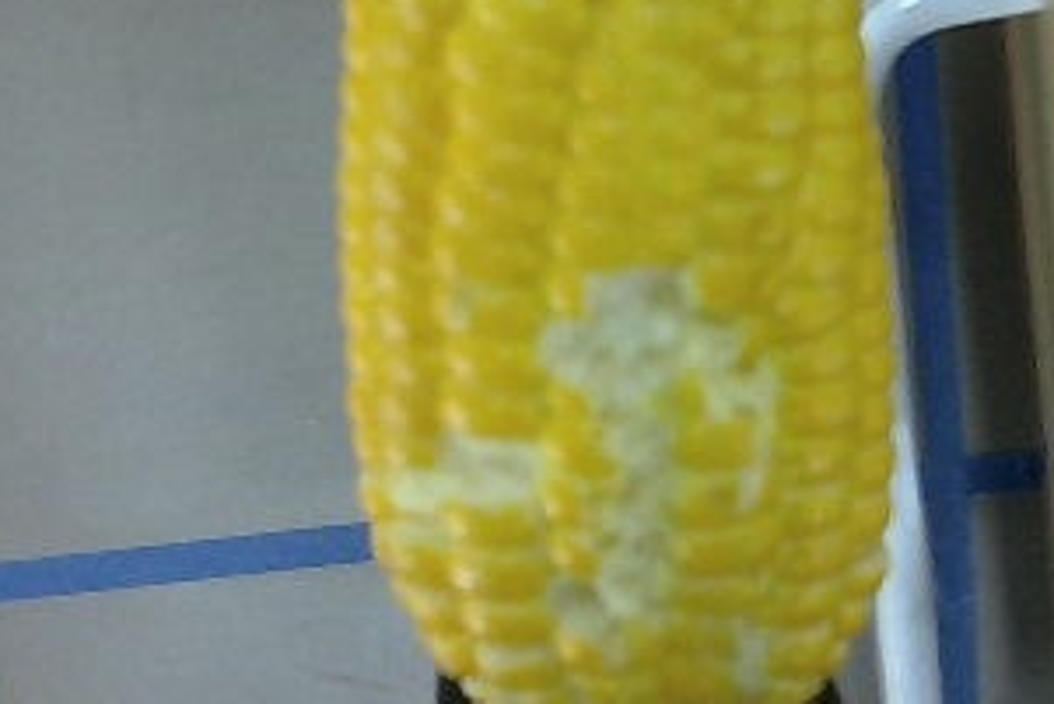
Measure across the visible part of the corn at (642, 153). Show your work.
Actual size: about 4.1 cm
Edge pixels: (343, 163), (872, 146)
Size in the image = sqrt((872 - 343)^2 + (163 - 146)^2) = 529 px
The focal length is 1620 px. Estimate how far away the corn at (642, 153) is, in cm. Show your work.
Distance = focal length * actual size / size in the image = 1620 * 4.1 / 529 = 12.6 cm
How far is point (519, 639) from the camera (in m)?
0.12
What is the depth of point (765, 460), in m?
0.12
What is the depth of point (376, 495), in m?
0.13
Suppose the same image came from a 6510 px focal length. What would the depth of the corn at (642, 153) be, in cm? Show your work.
Distance = focal length * actual size / size in the image = 6510 * 4.1 / 529 = 50.5 cm
